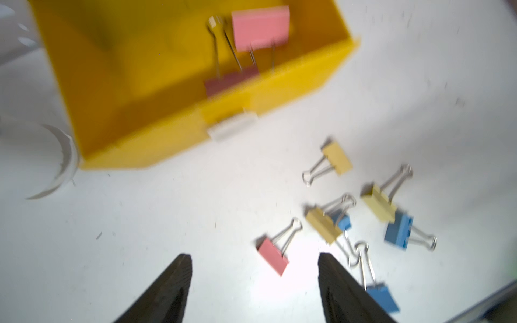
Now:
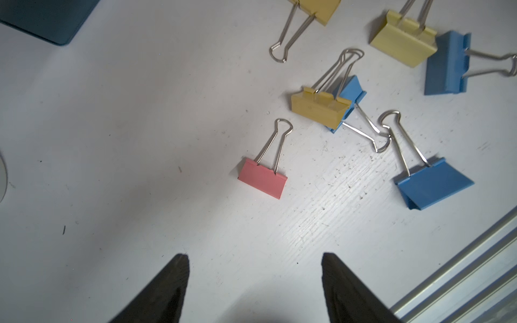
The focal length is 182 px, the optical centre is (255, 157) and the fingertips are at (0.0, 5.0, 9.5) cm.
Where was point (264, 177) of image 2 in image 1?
[274, 255]
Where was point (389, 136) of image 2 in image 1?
[358, 257]
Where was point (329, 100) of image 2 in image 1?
[330, 225]
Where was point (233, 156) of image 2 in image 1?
[256, 231]
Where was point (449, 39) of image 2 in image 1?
[402, 216]
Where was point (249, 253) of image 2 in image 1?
[243, 309]
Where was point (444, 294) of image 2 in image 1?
out of view
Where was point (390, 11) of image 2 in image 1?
[375, 184]
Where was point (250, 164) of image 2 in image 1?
[267, 242]
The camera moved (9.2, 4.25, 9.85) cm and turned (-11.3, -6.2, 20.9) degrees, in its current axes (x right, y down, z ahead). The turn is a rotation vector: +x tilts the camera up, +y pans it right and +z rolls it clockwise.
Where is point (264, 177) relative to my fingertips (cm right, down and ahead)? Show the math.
In image 1: (274, 255)
Lens distortion: small
With the camera's turn undone = (274, 255) rotated by (11.3, 6.2, -20.9) degrees = (318, 200)
Shift in x = 318 − 264 = 54 px
Pixels from centre = 318 − 255 = 63 px
Depth = (focal length × move right − pixels from centre × move ahead) / shift = (182 × 9.2 − 63 × 9.85) / 54 = (1674.4 − 620.55) / 54 = 1053.85 / 54 = 19.5 cm
Right of the camera = (x − centre x) × depth / focal length = (264 − 255) × 19.5 / 182 = 1.0 cm
Down from the camera = (y − centre y) × depth / focal length = (177 − 157) × 19.5 / 182 = 2.1 cm
Offset = (right, down, depth) − fingertips = (1.0, 2.1, 19.5) − (0.0, 5.0, 9.5) = (1.0, -2.9, 10.0) cm
Between the fingers? no
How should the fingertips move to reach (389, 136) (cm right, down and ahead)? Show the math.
In image 1: (358, 257)
Lens distortion: small, but non-square pixels can throw off triangulation
Estimated depth ≈ 19.4 cm
Right of the camera ≈ 14.4 cm
Down from the camera ≈ -2.1 cm
Offset = (right, down, depth) − fingertips = (14.4, -2.1, 19.4) − (0.0, 5.0, 9.5) = (14.4, -7.1, 9.9) cm
Between the fingers? no
